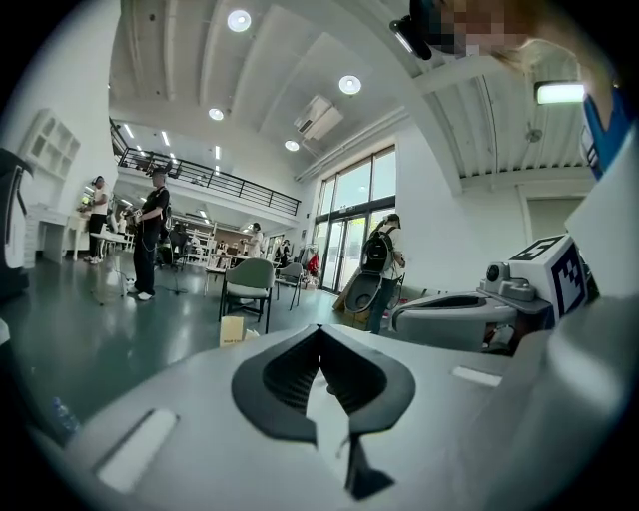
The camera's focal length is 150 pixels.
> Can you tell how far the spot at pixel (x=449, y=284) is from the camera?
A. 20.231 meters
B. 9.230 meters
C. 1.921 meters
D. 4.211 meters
C
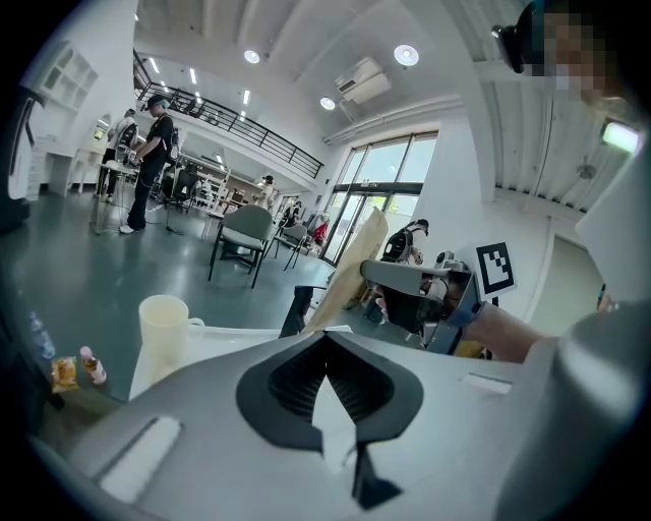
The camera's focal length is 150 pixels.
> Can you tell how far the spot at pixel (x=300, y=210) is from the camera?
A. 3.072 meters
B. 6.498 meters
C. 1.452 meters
B
